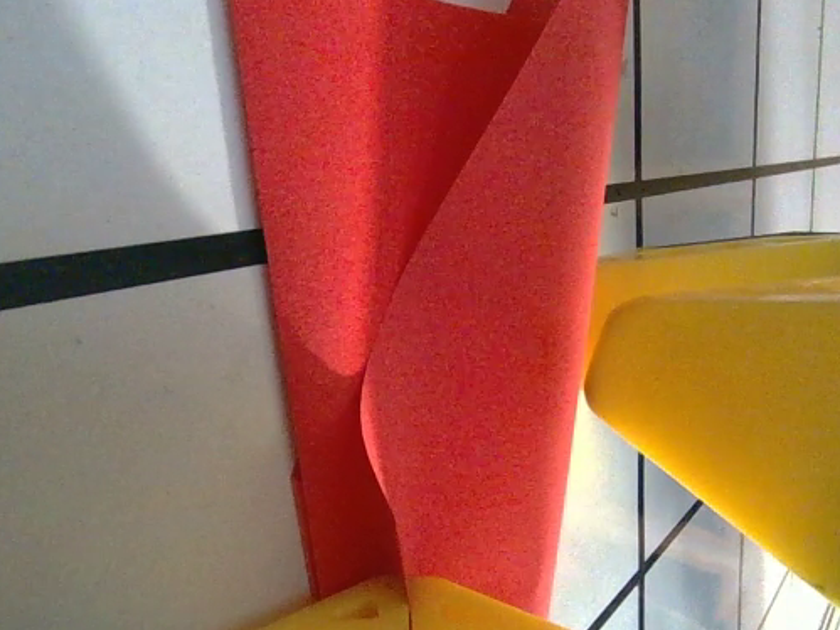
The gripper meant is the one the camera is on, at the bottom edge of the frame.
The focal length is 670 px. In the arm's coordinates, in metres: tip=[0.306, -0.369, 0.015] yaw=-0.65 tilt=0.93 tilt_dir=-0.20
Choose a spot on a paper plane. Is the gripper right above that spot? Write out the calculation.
Paper plane: pixel (430, 280)
Spot straight below the gripper: (373, 599)
Gap right in the image ≈ 0.003 m
Gap up in the image ≈ 0.047 m
Image right, in the arm's axes = (cos(yaw), sin(yaw)) = (cos(-0.65), sin(-0.65)) = (0.796, -0.605)
Image up, in the arm's axes = (-sin(yaw), cos(yaw)) = (0.605, 0.796)
Move = gap right · image right + gap up · image up = 0.003 · (0.796, -0.605) + 0.047 · (0.605, 0.796) = (0.031, 0.036) m
New position = tip + move = (0.306, -0.369) + (0.031, 0.036) = (0.337, -0.333) m
Distance to move = √(0.031² + 0.036²) = 0.048 m
Lined up (within 0.02 m)? 0.048 ≥ 0.02, so no
